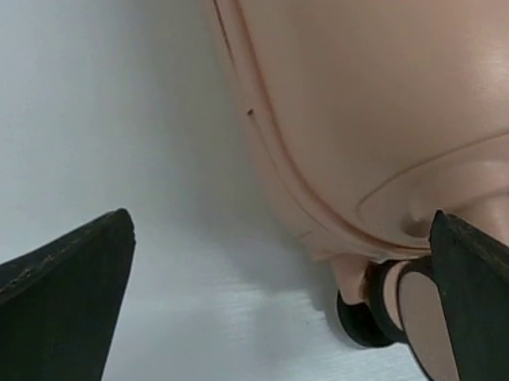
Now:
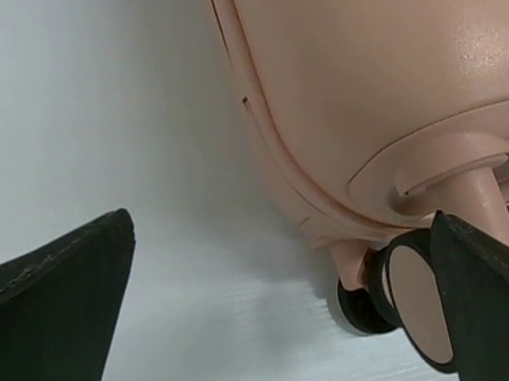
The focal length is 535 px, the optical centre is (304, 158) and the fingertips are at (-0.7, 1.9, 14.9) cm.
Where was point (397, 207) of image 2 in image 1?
[409, 230]
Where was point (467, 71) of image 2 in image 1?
[489, 98]
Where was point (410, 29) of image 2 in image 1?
[430, 52]
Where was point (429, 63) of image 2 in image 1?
[450, 88]
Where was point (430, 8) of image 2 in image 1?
[452, 31]
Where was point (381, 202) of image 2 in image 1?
[394, 225]
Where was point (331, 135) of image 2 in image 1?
[344, 155]
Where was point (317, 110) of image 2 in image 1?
[330, 130]
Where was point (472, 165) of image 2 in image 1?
[493, 193]
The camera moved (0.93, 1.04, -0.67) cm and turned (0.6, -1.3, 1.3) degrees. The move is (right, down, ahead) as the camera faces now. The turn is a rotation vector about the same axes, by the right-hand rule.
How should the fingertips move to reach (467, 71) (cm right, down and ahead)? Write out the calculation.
Same point in image 1: (489, 98)
Lens distortion: small
Corrected for the turn = (489, 98) rotated by (-0.6, 1.3, -1.3) degrees = (501, 99)
Parallax in x = 501 − 467 = 34 px
Pixels from centre = 501 − 304 = 197 px
Depth = (focal length × move right − pixels from centre × move ahead) / parallax = (535 × 0.93 − 197 × (-0.67)) / 34 = (497.55 − (-131.99)) / 34 = 629.54 / 34 = 18.5 cm
Right of the camera = (x − centre x) × depth / focal length = (467 − 304) × 18.5 / 535 = 5.6 cm
Down from the camera = (y − centre y) × depth / focal length = (71 − 158) × 18.5 / 535 = -3.0 cm
From the fingertips = (right, down, depth) − fingertips = (5.6, -3.0, 18.5) − (-0.7, 1.9, 14.9) = (6.3, -4.9, 3.6) cm
Is that point where the fingertips would close? no
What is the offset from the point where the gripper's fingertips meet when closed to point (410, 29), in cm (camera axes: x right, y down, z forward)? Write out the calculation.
Same point in image 1: (430, 52)
Lens distortion: small
Corrected for the turn = (430, 52) rotated by (-0.6, 1.3, -1.3) degrees = (440, 54)
Parallax in x = 440 − 410 = 30 px
Pixels from centre = 440 − 304 = 136 px
Depth = (focal length × move right − pixels from centre × move ahead) / parallax = (535 × 0.93 − 136 × (-0.67)) / 30 = (497.55 − (-91.12)) / 30 = 588.67 / 30 = 19.6 cm
Right of the camera = (x − centre x) × depth / focal length = (410 − 304) × 19.6 / 535 = 3.9 cm
Down from the camera = (y − centre y) × depth / focal length = (29 − 158) × 19.6 / 535 = -4.7 cm
From the fingertips = (right, down, depth) − fingertips = (3.9, -4.7, 19.6) − (-0.7, 1.9, 14.9) = (4.6, -6.6, 4.7) cm
Is that point where the fingertips would close? no
